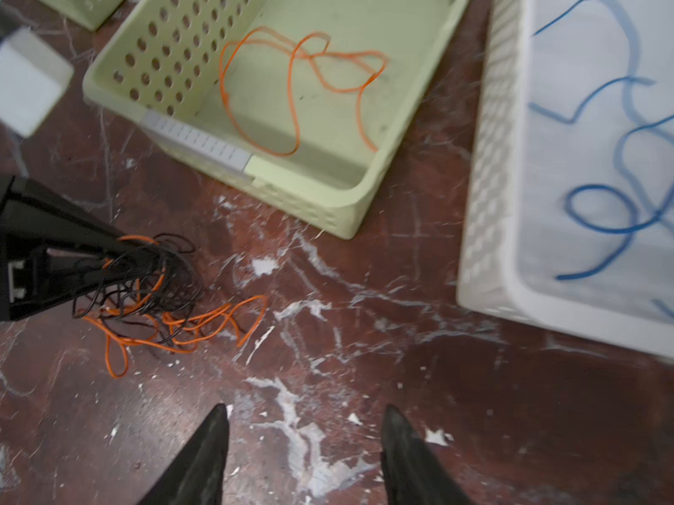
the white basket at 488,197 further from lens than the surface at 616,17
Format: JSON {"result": false}
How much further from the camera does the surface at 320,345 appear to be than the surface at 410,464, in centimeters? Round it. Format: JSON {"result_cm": 13}
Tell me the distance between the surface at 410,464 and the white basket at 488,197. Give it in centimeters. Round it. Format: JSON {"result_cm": 14}
